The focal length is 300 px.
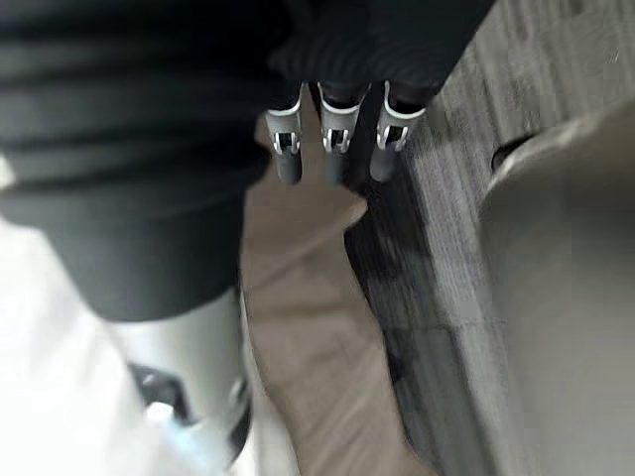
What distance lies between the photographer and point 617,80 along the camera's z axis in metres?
0.49

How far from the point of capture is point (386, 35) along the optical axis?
63 millimetres

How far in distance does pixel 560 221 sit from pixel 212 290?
0.17m

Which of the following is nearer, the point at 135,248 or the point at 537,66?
the point at 135,248

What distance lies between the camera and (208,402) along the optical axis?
0.299 feet

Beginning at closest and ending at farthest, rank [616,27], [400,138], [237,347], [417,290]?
1. [237,347]
2. [400,138]
3. [616,27]
4. [417,290]

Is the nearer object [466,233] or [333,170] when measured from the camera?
[333,170]

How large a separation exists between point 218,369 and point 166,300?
29 millimetres

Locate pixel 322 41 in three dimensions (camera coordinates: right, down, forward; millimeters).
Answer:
(3, -43, 62)

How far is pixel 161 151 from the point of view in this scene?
0.06 meters

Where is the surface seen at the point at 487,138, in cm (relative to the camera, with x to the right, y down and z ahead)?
(35.6, -22.3, 59.8)

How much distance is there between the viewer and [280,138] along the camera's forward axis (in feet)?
0.47

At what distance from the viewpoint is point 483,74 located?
1.891 ft

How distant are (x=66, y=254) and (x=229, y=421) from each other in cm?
8.8

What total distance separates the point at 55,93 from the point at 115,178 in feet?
0.05

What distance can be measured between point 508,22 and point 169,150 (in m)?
0.74

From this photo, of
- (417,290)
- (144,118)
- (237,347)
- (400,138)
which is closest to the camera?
(144,118)

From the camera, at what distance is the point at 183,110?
0.05 metres

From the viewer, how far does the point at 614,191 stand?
139 mm

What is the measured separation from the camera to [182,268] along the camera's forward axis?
71 mm

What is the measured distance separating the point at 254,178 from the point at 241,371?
0.249 feet

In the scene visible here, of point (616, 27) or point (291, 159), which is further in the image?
point (616, 27)

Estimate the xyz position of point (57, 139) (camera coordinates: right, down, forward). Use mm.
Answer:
(-44, -19, 52)
